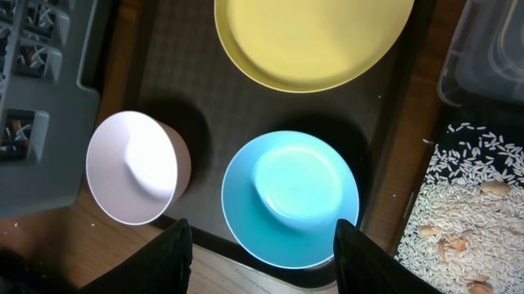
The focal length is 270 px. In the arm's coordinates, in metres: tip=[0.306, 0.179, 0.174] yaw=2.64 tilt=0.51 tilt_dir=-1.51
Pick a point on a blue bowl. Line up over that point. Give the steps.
Blue bowl: pixel (290, 196)
Spot straight below the gripper: (310, 182)
Gap right in the image ≈ -0.020 m
Gap up in the image ≈ -0.016 m
Image right, in the arm's axes = (cos(yaw), sin(yaw)) = (cos(2.64), sin(2.64)) = (-0.877, 0.481)
Image up, in the arm's axes = (-sin(yaw), cos(yaw)) = (-0.481, -0.877)
Move = gap right × image right + gap up × image up = -0.020 × (-0.877, 0.481) + (-0.016) × (-0.481, -0.877) = (0.025, 0.004) m
Goal = tip + move = (0.306, 0.179) + (0.025, 0.004) = (0.331, 0.183) m
Length of the move = √(0.025² + 0.004²) = 0.025 m
Lined up already (within 0.02 m)? 0.025 ≥ 0.02, so no
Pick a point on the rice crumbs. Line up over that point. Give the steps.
Rice crumbs: pixel (463, 196)
Spot straight below the gripper: (310, 182)
Gap right in the image ≈ 0.130 m
Gap up in the image ≈ -0.006 m
Image right, in the arm's axes = (cos(yaw), sin(yaw)) = (cos(2.64), sin(2.64)) = (-0.877, 0.481)
Image up, in the arm's axes = (-sin(yaw), cos(yaw)) = (-0.481, -0.877)
Move = gap right × image right + gap up × image up = 0.130 × (-0.877, 0.481) + (-0.006) × (-0.481, -0.877) = (-0.111, 0.068) m
Goal = tip + move = (0.306, 0.179) + (-0.111, 0.068) = (0.195, 0.247) m
Length of the move = √((-0.111)² + 0.068²) = 0.130 m
Lined up already (within 0.02 m)? 0.130 ≥ 0.02, so no
